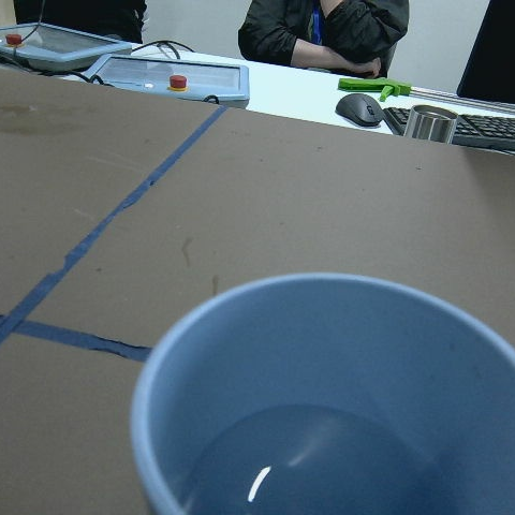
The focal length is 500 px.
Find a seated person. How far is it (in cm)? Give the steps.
Location: (323, 26)
Edges: (238, 39), (401, 39)
Size in the image = 401 − 238 = 163 px
Physical size ≈ 45.7 cm
Depth = focal length × physical size / size in the image = 500 × 45.7 / 163 = 140.2 cm
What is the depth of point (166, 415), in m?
0.164
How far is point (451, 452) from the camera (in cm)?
17.9
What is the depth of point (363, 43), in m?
1.333
